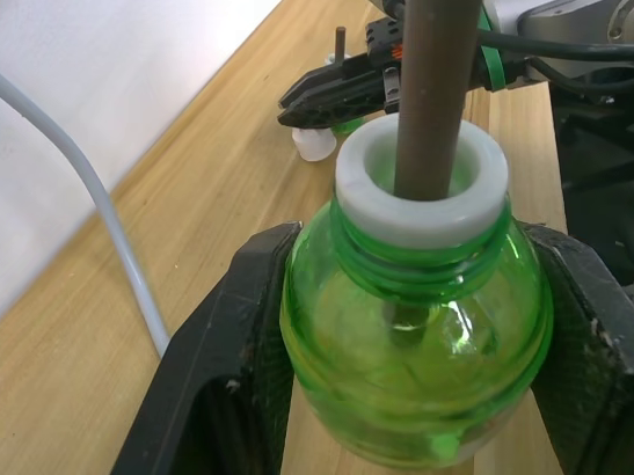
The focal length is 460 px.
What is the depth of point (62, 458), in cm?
19.6
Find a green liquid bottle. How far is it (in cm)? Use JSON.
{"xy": [417, 309], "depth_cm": 6.4}
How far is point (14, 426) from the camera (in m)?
0.20
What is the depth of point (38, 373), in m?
0.22
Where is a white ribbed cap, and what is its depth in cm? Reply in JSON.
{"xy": [413, 225], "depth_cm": 5.7}
